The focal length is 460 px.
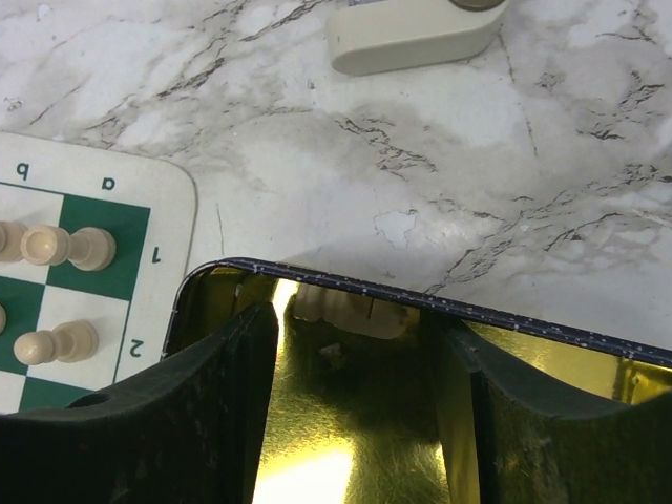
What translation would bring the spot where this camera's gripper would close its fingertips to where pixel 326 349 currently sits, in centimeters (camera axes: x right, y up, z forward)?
(-0.8, -1.6, 2.1)

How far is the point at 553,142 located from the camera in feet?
0.55

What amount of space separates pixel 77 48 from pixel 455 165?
162 millimetres

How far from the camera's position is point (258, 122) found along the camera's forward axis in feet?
0.60

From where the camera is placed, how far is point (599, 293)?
6.38 inches

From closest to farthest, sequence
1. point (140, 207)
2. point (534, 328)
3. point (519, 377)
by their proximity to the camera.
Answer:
point (519, 377) < point (534, 328) < point (140, 207)

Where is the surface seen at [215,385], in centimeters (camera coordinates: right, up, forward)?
(-2.3, -2.6, 9.1)

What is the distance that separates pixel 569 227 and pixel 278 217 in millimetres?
110

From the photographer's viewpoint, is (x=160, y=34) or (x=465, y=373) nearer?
(x=465, y=373)

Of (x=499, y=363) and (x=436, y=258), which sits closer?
(x=499, y=363)

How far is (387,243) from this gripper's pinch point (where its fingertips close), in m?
0.04

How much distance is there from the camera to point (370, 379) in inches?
6.61

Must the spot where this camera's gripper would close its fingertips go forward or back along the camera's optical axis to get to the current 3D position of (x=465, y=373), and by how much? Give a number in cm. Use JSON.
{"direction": "back", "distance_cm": 6.2}

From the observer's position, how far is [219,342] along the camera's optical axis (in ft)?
0.35

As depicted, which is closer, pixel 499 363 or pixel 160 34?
pixel 499 363

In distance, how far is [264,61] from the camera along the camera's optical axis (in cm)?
18.3

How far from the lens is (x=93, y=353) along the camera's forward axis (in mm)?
184

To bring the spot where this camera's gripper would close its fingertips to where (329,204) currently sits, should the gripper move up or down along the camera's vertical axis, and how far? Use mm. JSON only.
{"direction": "up", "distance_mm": 38}

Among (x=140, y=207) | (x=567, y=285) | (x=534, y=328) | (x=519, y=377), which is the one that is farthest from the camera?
(x=140, y=207)

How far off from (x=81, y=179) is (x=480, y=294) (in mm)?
164

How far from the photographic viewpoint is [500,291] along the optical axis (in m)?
0.17

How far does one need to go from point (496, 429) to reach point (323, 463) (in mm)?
118

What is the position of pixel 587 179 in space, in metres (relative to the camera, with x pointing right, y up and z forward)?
(0.095, 0.027, 0.165)

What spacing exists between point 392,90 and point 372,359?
10.3cm

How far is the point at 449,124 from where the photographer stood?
17.3cm

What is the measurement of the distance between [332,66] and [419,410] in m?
0.13

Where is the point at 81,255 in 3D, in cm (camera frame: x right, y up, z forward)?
(-9.3, -0.1, 17.3)
